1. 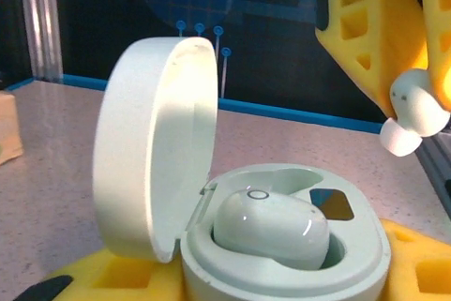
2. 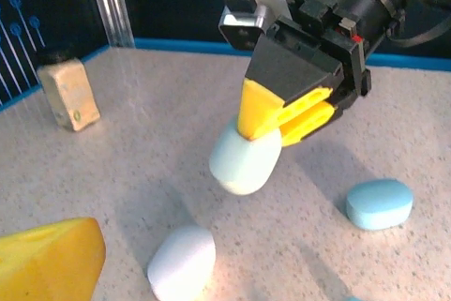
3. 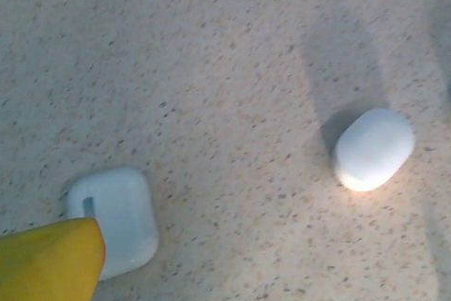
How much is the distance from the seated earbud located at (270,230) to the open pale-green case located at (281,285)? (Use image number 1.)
0.4 inches
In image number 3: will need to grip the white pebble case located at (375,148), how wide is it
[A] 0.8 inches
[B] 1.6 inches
B
